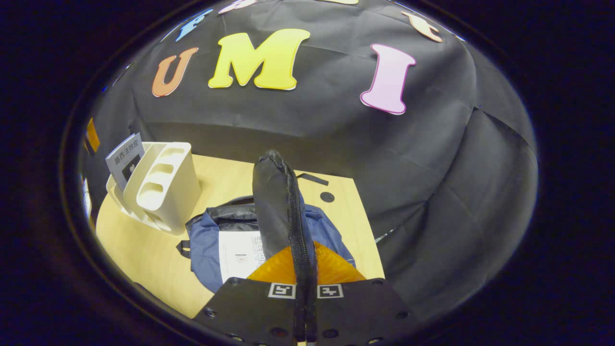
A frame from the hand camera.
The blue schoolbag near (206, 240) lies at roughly 0.317 m from the camera.
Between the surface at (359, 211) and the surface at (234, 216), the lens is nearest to the surface at (234, 216).
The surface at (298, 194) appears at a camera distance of 0.132 m.
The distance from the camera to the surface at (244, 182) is 0.582 m.
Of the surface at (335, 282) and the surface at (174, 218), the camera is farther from the surface at (174, 218).
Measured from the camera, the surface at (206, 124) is 0.532 m away.
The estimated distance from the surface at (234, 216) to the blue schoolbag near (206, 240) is 0.105 m.
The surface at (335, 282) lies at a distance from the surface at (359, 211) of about 0.532 m.
